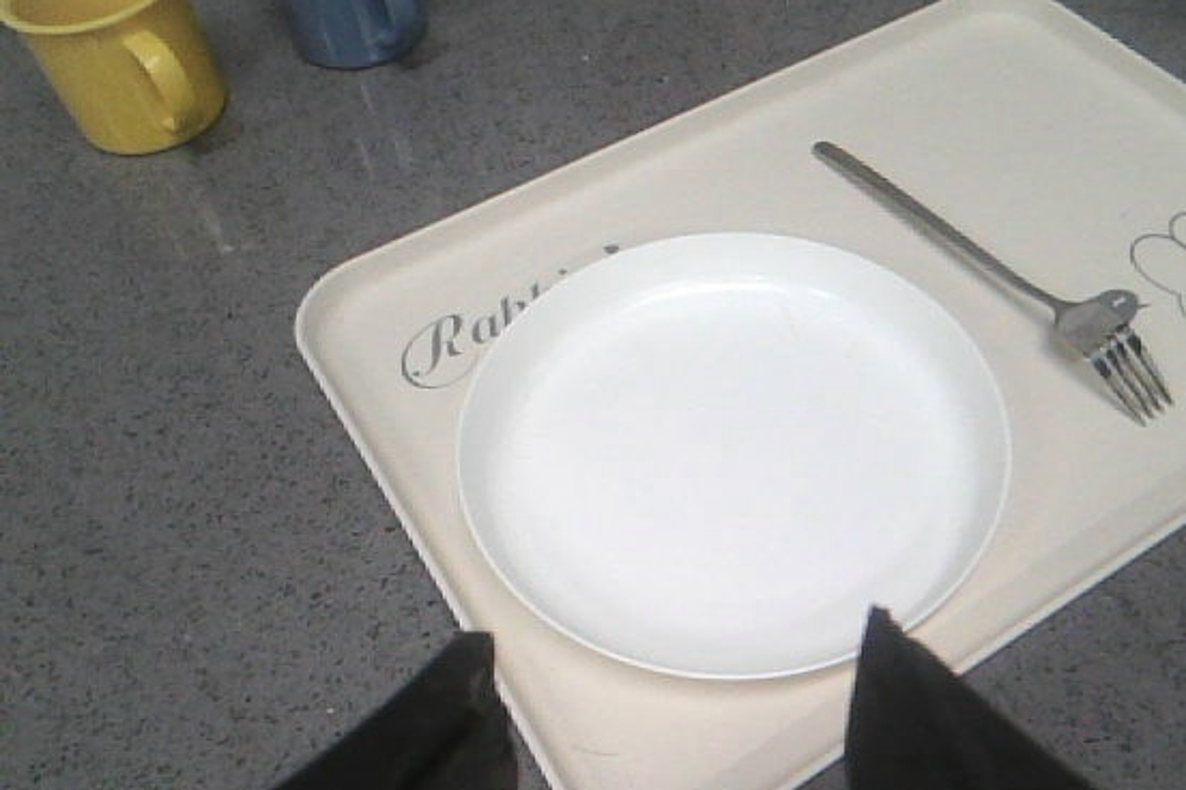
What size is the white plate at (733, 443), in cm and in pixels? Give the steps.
True span ≈ 18.2 cm
Edges: (458, 456), (1008, 456)
Span in pixels = 1008 - 458 = 550 px
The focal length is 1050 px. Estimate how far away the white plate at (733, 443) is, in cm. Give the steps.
Distance from the camera = focal length × true span / span in pixels = 1050 × 18.2 / 550 = 34.7 cm
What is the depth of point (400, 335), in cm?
40.8
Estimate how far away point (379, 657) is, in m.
0.331
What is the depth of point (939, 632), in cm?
32.5
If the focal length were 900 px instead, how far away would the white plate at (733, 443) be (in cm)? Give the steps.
Distance from the camera = focal length × true span / span in pixels = 900 × 18.2 / 550 = 29.8 cm
